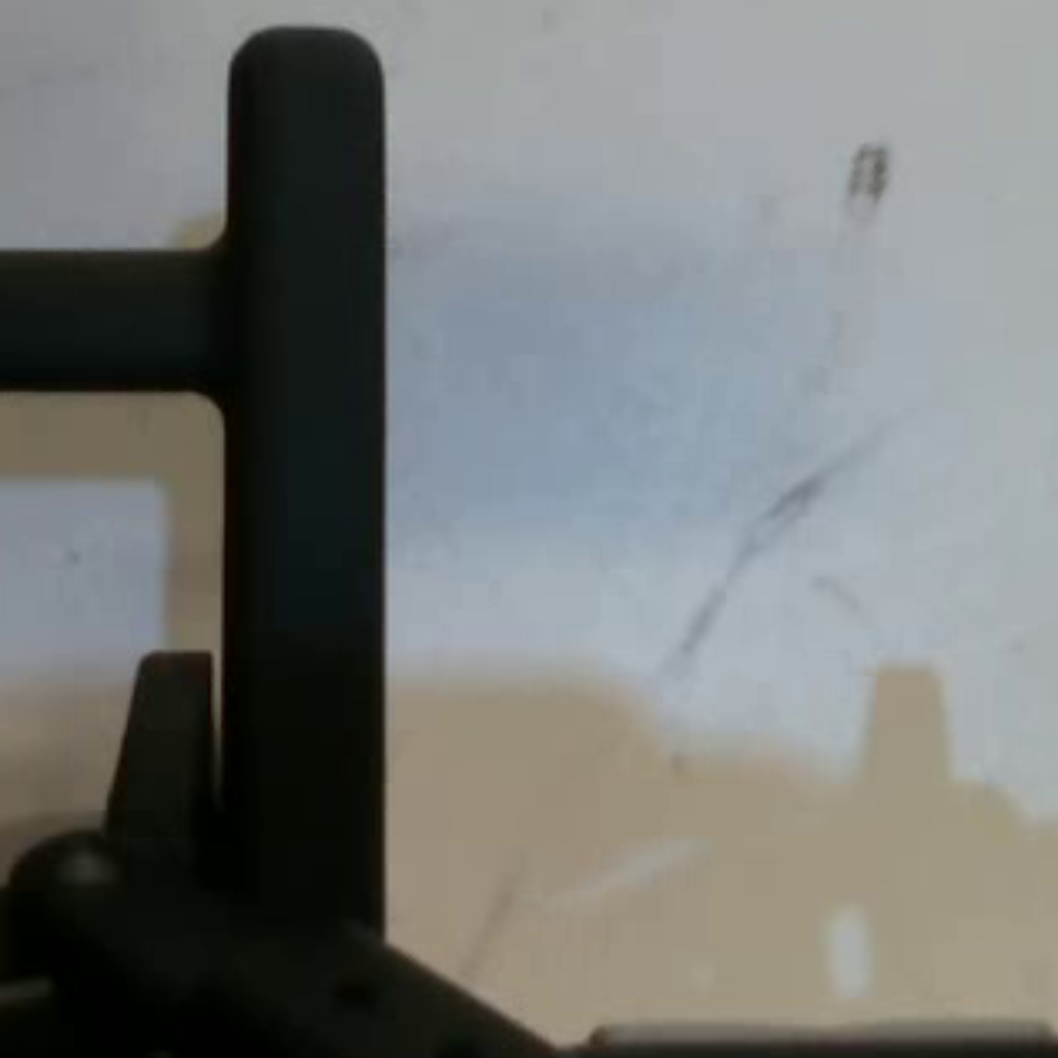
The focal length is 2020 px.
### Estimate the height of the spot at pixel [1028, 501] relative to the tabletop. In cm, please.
0.0 cm

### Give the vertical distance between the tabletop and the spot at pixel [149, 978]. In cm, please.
13.7 cm

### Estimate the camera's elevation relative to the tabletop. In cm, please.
25.6 cm

